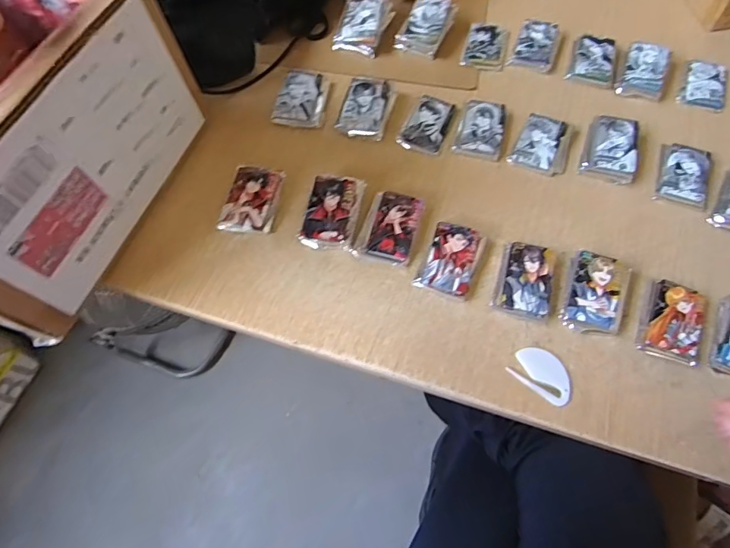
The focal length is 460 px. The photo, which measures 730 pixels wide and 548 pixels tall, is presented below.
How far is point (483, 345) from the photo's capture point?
51.1cm

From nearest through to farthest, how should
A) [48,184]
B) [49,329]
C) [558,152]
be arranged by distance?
1. [48,184]
2. [49,329]
3. [558,152]

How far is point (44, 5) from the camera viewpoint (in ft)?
1.597

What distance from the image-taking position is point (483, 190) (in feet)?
1.935

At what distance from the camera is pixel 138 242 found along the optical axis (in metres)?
0.589

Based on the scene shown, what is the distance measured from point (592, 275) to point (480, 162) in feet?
0.686

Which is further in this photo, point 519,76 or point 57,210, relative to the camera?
point 519,76

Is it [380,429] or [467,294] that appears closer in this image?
[467,294]

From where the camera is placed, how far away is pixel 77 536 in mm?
1065

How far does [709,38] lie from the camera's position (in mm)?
686

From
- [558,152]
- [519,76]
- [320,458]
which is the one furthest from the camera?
[320,458]

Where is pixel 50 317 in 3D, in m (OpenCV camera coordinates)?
(-0.319, 0.045, 0.525)

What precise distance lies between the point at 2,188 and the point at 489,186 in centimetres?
49.3

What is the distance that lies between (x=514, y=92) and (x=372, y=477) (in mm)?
896

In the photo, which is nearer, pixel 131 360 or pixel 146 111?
pixel 146 111

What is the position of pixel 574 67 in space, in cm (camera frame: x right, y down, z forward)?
(30.8, -30.3, 64.4)

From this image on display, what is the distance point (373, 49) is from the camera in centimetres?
68.2

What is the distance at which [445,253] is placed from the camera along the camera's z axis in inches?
21.14

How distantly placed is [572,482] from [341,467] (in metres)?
0.679

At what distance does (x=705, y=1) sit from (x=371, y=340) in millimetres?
740

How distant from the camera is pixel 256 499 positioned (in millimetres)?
1096

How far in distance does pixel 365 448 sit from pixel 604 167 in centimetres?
84.7

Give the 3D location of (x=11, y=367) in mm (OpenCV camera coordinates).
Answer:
(-758, 203, 1124)
